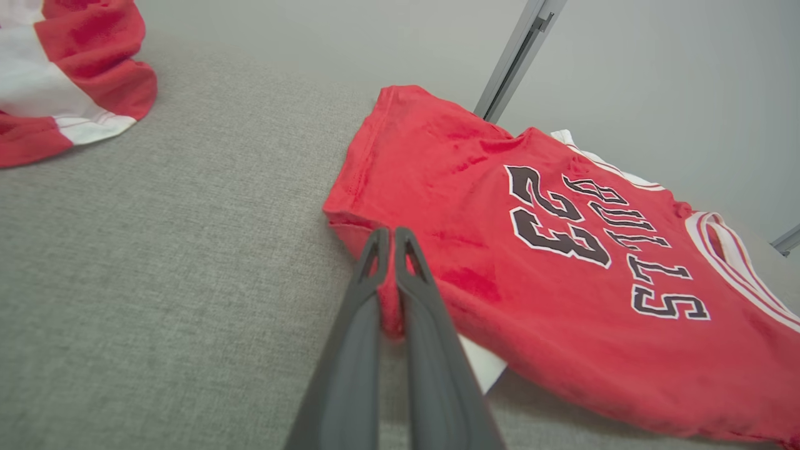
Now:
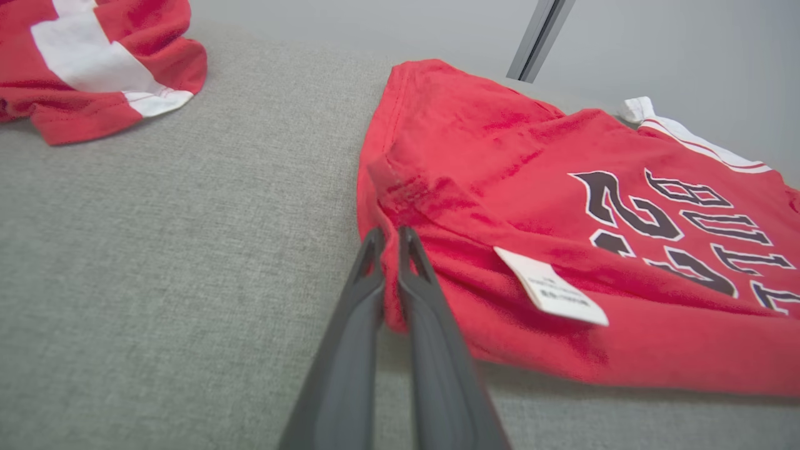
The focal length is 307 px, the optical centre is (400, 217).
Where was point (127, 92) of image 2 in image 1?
[59, 117]
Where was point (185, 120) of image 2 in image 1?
[121, 149]
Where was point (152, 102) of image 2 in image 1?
[87, 129]
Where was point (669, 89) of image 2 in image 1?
[621, 137]
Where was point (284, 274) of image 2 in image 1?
[203, 333]
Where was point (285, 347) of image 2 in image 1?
[193, 419]
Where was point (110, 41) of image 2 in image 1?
[49, 60]
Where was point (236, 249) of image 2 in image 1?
[154, 303]
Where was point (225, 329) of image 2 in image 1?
[128, 397]
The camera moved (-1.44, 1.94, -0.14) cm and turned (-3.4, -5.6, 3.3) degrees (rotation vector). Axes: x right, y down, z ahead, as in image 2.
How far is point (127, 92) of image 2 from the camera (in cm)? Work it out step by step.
In image 1: (59, 117)
Lens distortion: too large to triangulate
Depth ≈ 17.4 cm
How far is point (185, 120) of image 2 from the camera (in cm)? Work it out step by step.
In image 1: (121, 149)
Lens distortion: too large to triangulate
Depth ≈ 18.9 cm
